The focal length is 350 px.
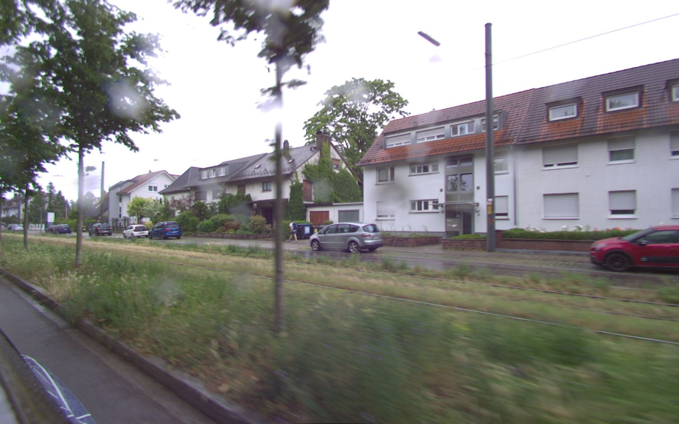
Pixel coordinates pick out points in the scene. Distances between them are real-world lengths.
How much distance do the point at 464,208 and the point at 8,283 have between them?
75.4ft

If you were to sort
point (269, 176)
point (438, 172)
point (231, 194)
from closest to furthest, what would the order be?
1. point (438, 172)
2. point (269, 176)
3. point (231, 194)

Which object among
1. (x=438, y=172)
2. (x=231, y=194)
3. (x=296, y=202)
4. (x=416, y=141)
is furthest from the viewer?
(x=231, y=194)

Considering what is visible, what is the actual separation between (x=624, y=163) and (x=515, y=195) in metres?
5.49

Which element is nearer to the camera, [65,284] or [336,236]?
[65,284]

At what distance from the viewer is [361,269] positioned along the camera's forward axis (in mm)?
12113

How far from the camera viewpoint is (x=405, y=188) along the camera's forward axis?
89.3 ft

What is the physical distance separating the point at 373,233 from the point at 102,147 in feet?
42.0

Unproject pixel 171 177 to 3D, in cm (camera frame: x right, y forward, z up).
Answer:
(-3380, 7338, 680)

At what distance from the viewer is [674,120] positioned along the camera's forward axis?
1698 centimetres

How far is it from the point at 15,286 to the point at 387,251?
1000cm

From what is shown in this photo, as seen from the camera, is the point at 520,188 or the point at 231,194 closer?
the point at 520,188

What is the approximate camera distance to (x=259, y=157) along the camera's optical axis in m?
47.5

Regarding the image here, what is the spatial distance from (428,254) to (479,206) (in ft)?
25.3

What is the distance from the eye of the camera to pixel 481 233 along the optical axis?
2333 cm

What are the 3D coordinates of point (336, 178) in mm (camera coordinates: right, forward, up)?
(303, 40256, 3597)

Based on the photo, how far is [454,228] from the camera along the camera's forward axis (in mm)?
24513

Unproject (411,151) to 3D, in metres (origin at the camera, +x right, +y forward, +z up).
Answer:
(5.95, 27.18, 4.44)

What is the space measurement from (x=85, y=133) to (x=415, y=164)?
71.6ft

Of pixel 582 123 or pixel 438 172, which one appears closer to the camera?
pixel 582 123

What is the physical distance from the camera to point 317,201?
37635 mm

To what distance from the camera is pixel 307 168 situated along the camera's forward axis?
3679cm

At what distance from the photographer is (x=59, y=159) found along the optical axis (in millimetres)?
13359
